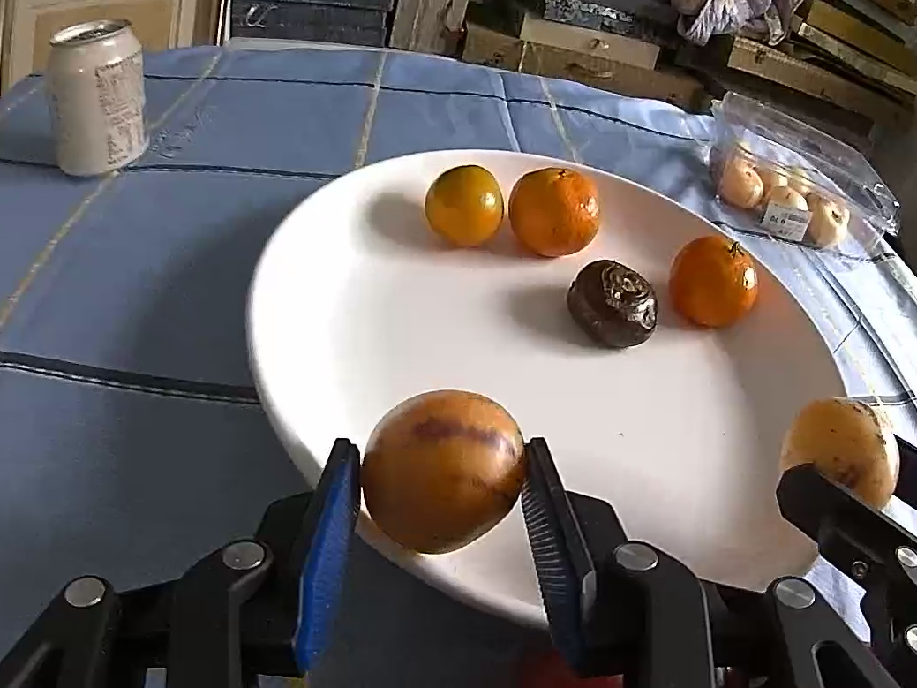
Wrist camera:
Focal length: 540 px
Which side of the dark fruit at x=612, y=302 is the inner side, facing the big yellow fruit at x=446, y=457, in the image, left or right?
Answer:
left
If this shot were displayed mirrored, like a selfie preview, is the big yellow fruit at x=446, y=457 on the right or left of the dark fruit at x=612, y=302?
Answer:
right
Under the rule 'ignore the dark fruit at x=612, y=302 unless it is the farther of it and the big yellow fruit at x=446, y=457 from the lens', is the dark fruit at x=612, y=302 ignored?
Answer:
no
